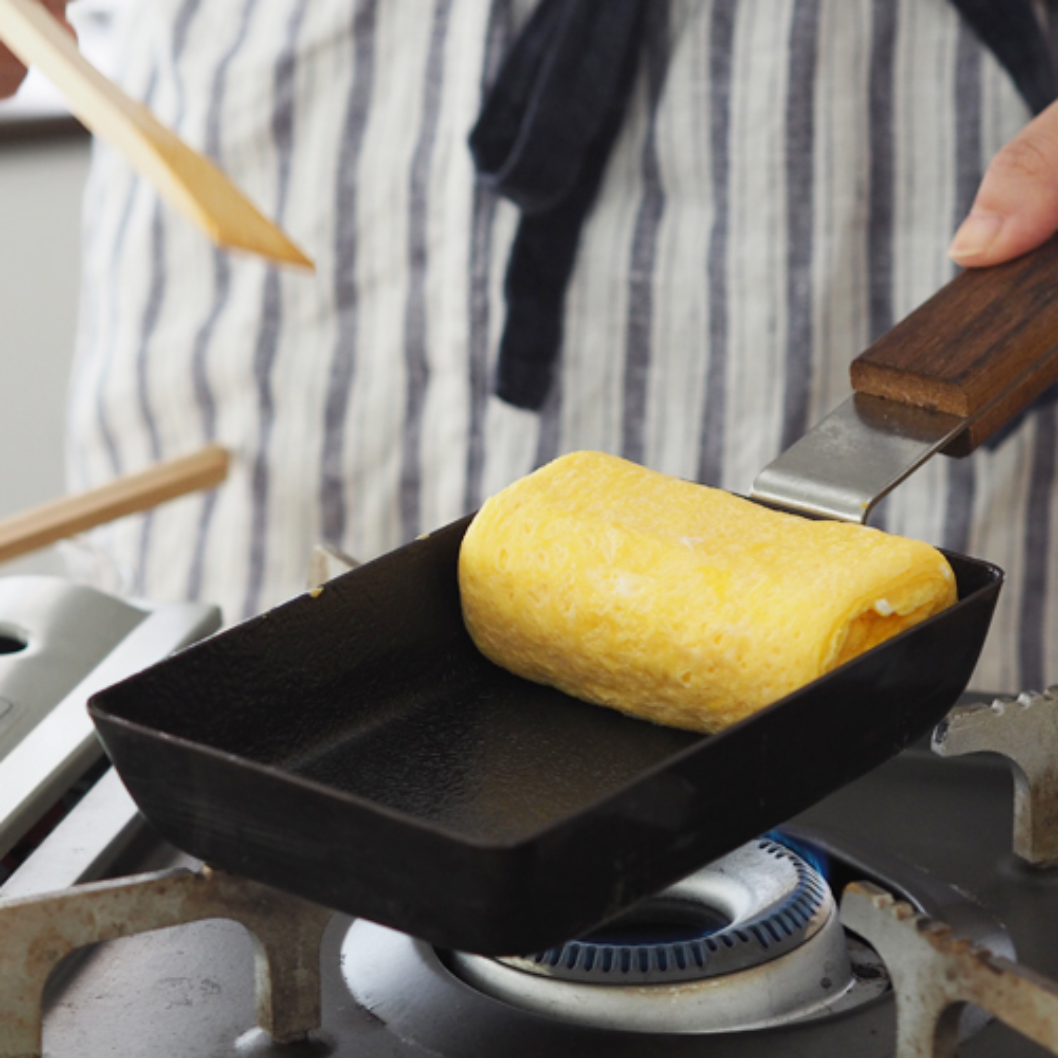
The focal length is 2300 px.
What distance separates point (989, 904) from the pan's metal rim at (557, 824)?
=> 179 mm.
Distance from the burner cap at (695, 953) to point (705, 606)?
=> 86 mm.
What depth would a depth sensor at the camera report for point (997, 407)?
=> 652 mm.
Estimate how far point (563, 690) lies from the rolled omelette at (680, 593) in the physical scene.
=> 54 mm.
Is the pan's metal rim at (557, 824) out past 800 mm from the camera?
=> Nope.
